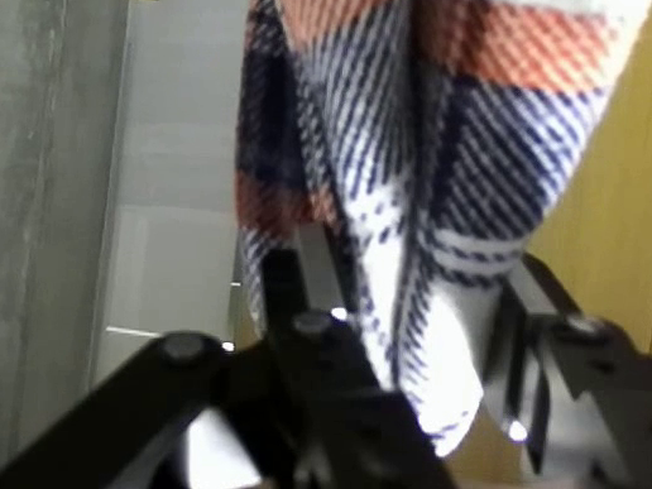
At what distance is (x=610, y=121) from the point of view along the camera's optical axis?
209.9cm

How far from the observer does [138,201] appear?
217.7cm

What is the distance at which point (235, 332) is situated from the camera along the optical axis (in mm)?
2196

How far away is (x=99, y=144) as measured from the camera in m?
2.009

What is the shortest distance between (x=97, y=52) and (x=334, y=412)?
1.890 m

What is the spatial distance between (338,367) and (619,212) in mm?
2129

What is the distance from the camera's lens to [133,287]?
221.0cm

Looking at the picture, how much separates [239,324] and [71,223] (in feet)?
1.719

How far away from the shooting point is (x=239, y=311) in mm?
2184

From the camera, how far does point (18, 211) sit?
1.668 metres

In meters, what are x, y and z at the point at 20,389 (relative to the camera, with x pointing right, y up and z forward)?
(-0.627, -0.298, 1.742)

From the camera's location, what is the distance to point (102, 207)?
2124mm

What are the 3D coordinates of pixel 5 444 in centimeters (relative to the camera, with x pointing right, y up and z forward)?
(-65.8, -41.0, 174.7)

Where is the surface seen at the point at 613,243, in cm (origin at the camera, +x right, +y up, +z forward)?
(67.0, 0.8, 214.1)

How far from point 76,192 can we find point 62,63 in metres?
0.342

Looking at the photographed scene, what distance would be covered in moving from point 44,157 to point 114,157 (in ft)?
1.650

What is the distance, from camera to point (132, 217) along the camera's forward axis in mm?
2183
